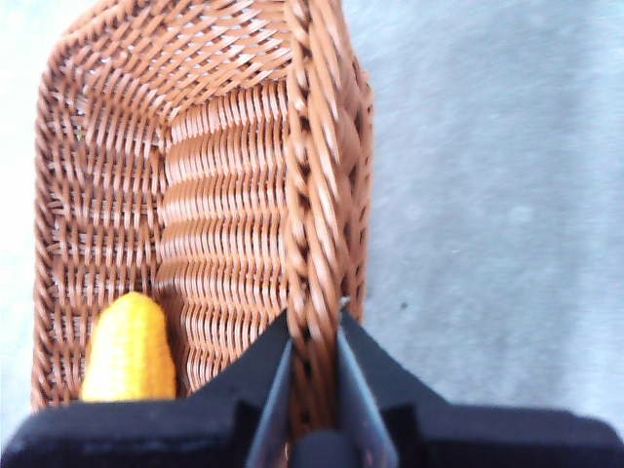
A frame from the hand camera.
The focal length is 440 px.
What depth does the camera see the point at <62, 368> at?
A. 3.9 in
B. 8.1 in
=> B. 8.1 in
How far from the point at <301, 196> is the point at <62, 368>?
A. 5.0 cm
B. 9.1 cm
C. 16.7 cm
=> C. 16.7 cm
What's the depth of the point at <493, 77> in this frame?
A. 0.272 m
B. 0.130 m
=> A. 0.272 m
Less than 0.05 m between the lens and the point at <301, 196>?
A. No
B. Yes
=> A. No
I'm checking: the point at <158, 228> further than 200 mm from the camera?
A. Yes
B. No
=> A. Yes
